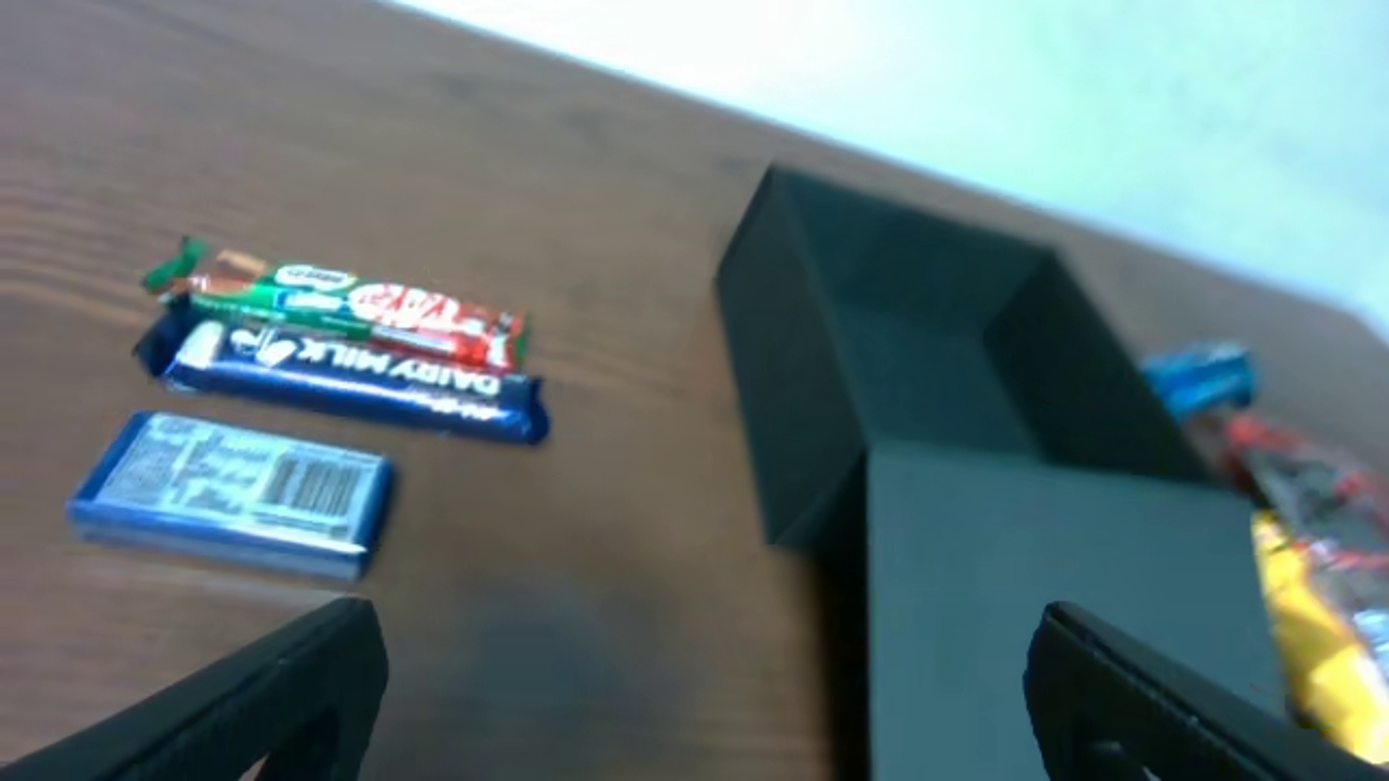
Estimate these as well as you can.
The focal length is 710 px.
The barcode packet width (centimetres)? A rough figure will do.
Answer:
4 centimeters
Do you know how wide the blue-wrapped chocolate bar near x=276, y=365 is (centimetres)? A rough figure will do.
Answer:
3 centimeters
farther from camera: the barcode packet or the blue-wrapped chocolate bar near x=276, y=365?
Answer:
The blue-wrapped chocolate bar
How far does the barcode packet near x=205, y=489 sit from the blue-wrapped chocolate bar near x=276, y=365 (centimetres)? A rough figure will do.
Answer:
6 centimeters
